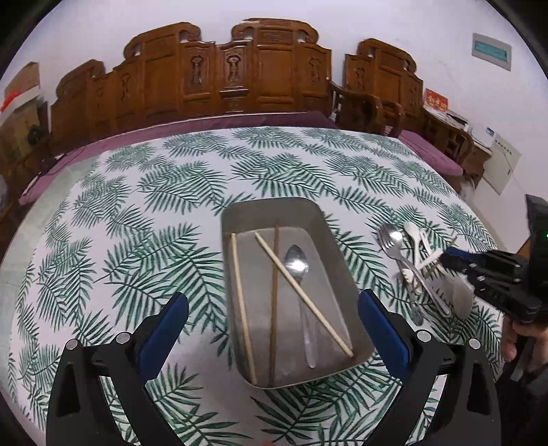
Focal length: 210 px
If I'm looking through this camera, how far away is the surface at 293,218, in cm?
29.3cm

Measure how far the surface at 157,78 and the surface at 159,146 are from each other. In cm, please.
86.2cm

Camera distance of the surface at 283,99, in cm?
108.5cm

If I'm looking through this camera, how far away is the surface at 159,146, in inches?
20.1in

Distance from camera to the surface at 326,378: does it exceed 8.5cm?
Yes

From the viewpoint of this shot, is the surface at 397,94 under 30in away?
No

